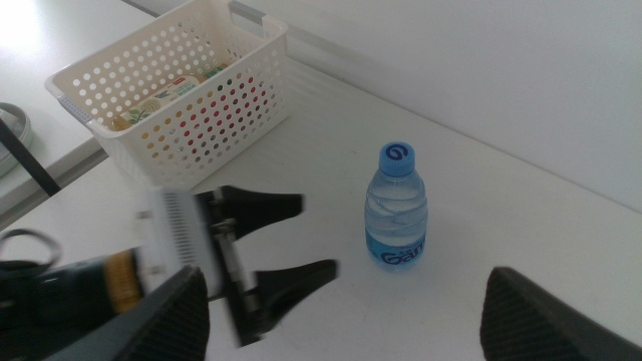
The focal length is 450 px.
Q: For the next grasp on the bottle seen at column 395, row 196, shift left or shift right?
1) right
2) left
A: 1
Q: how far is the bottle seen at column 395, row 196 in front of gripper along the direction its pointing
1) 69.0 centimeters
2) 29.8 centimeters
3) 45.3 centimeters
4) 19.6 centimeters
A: 2
